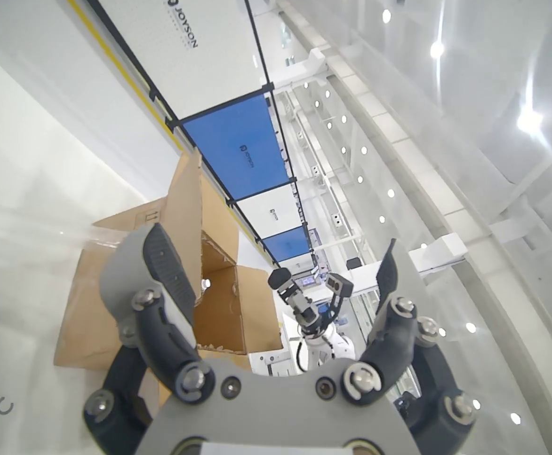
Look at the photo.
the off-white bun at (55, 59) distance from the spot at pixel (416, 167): can't see any off-white bun
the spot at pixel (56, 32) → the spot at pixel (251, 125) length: 1.7 m
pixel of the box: (217, 306)
